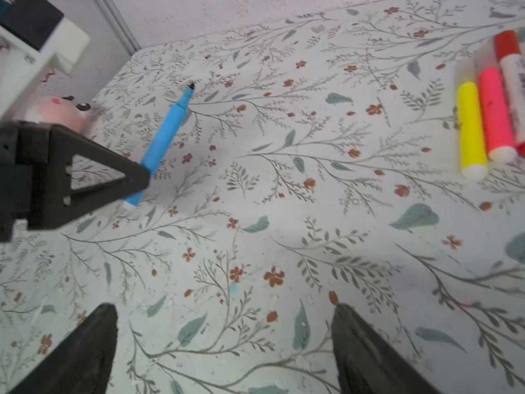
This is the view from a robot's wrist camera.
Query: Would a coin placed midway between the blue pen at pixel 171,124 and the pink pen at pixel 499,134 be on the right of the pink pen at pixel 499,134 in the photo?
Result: No.
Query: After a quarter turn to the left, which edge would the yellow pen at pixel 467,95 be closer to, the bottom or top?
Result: Top.
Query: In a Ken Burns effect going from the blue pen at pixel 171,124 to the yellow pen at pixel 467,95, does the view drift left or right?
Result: Right.
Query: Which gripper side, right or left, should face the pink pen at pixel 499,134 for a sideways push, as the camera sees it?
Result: Right.
